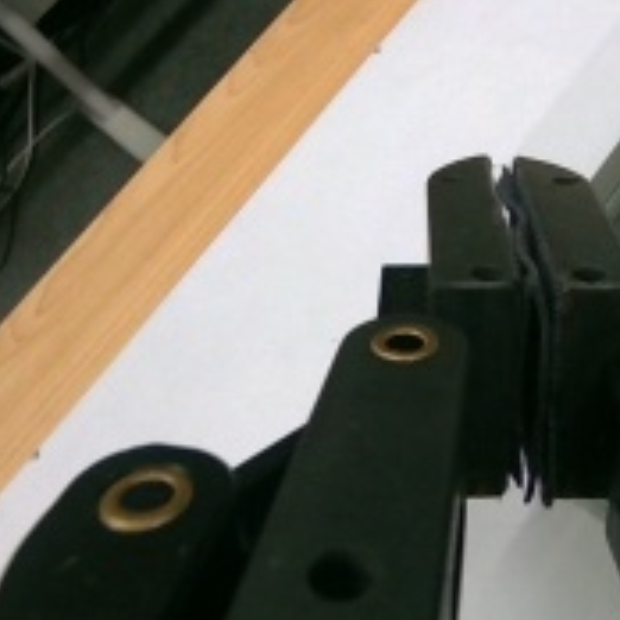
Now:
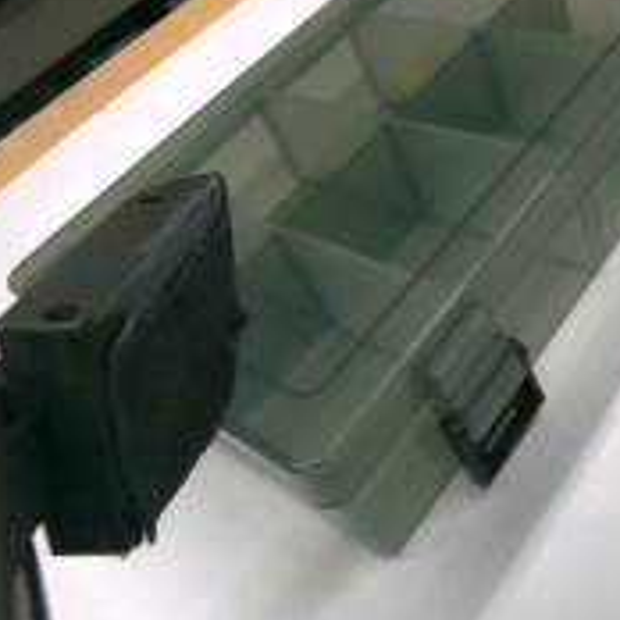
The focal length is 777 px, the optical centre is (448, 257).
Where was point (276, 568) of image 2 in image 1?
out of view
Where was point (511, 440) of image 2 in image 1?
out of view
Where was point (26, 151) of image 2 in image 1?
[270, 85]
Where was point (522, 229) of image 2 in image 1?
out of view
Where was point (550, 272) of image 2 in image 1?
out of view
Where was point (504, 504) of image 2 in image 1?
out of view
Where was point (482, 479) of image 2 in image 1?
out of view
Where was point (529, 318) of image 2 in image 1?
out of view
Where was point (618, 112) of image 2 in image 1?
out of view
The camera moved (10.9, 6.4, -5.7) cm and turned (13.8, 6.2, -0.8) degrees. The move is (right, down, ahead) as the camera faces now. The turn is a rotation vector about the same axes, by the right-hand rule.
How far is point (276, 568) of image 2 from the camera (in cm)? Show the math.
Match in image 1: out of view, so can't triangulate
Estimated depth: about 18.3 cm
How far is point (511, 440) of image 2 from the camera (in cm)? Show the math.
Match in image 1: out of view, so can't triangulate
Estimated depth: about 18.3 cm
